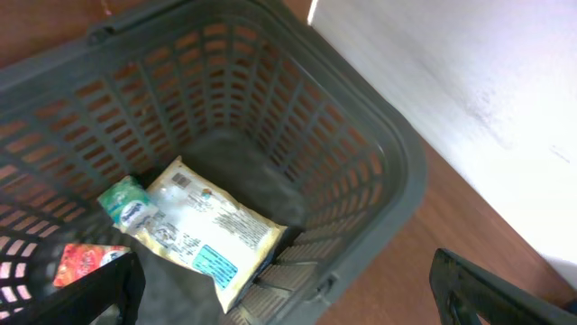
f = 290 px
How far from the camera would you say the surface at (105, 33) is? 255 millimeters
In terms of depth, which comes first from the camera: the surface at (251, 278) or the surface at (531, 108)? the surface at (251, 278)
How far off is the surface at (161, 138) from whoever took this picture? 417 millimeters
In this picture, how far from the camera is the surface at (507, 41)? 425 millimeters
